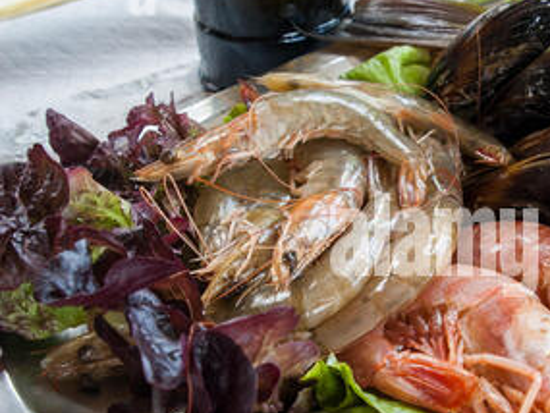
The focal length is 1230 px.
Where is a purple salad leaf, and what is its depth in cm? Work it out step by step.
Position in the image: (122, 141)
Edge pixels: (55, 151), (199, 128)
Size in pixels = √((199 − 55)² + (151 − 128)²) = 146 px
Physical size ≈ 5.5 cm
Depth = focal length × physical size / size in pixels = 1230 × 5.5 / 146 = 46.3 cm
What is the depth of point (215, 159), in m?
0.440
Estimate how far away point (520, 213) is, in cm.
46.2
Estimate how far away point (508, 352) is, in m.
0.407
